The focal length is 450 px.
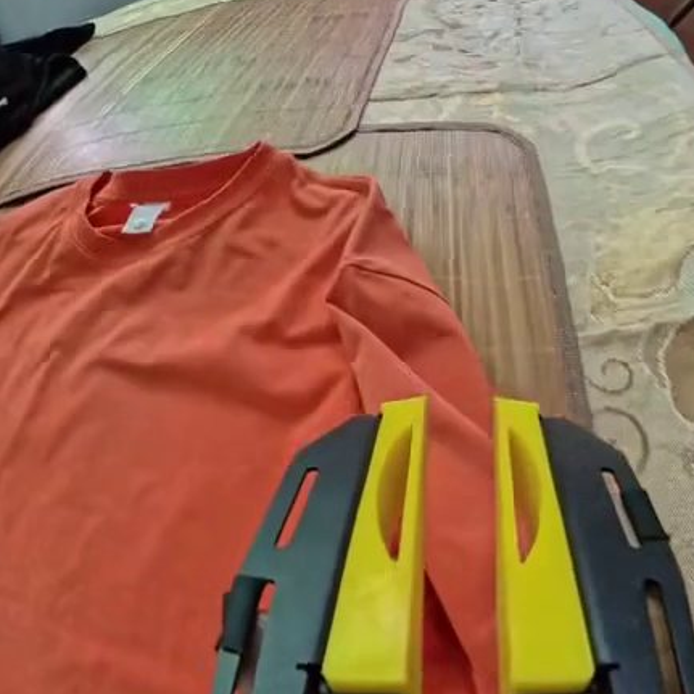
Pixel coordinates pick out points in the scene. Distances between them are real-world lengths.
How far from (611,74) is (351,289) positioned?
0.41 metres

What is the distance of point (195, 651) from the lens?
0.730 ft

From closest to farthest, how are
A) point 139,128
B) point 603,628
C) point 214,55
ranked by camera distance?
point 603,628
point 139,128
point 214,55

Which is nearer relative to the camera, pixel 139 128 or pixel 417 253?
pixel 417 253

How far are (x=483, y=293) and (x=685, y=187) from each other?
0.656 feet

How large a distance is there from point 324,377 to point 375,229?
0.12 m

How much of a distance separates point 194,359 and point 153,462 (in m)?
0.08

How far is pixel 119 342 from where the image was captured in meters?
0.35

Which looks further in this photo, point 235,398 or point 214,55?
point 214,55

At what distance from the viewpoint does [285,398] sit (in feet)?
0.98

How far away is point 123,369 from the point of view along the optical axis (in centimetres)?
34.0

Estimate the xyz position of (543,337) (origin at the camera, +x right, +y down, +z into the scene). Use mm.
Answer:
(135, -10, 291)

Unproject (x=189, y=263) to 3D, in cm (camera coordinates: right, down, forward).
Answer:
(-13.7, -7.3, 38.4)

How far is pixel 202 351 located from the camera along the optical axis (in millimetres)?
332

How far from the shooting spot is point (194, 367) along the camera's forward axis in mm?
326

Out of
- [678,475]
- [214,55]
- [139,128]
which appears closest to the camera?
[678,475]

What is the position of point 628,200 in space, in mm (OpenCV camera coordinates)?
(228, -135, 322)

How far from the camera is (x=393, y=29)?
0.64m

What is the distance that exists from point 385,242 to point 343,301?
0.202 ft

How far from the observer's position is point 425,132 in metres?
0.45

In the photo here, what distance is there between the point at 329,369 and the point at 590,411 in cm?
17.6

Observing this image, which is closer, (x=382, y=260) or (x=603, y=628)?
(x=603, y=628)

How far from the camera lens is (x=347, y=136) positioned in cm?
46.7
